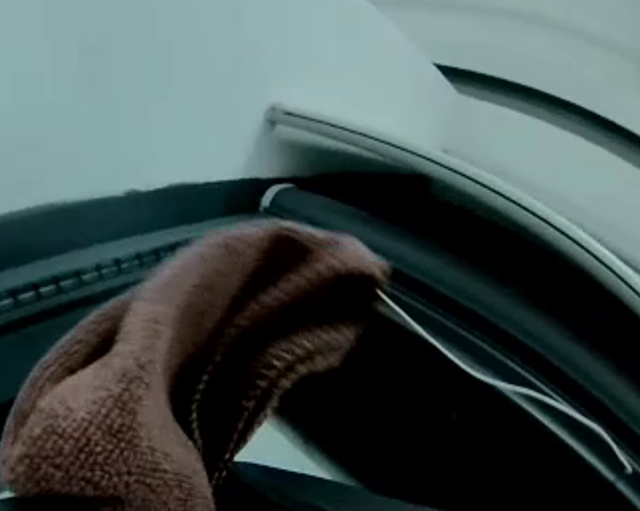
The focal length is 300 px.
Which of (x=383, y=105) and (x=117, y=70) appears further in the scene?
(x=383, y=105)

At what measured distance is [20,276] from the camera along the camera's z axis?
12.3 cm

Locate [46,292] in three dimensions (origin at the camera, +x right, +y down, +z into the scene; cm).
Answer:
(-16.4, 1.6, 13.2)

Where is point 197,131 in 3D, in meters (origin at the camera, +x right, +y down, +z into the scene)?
(-0.096, -0.109, 0.238)

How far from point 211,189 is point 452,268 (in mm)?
214

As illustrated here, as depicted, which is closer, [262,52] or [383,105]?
[262,52]

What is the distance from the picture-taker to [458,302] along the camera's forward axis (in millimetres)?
222

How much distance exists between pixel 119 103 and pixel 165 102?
0.122 feet

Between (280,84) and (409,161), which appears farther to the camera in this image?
(280,84)

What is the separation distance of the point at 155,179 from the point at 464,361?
0.859 feet

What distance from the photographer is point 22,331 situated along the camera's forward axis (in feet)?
0.395

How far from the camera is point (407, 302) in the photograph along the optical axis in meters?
0.226

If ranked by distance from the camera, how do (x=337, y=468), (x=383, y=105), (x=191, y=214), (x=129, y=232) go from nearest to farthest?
(x=129, y=232) < (x=191, y=214) < (x=337, y=468) < (x=383, y=105)

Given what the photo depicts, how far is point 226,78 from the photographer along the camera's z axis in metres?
0.241

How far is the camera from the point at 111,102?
0.168 meters

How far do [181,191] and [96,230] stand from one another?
84 mm

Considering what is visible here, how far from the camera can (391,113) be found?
20.19 inches

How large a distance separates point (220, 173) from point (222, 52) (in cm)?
10.6

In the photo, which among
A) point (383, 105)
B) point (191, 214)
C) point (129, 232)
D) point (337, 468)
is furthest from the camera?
point (383, 105)

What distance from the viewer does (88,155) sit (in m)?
0.166

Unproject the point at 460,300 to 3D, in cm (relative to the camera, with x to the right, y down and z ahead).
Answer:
(10.2, 2.9, 22.3)

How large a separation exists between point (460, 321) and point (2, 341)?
311mm

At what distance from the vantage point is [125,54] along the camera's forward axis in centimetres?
16.4
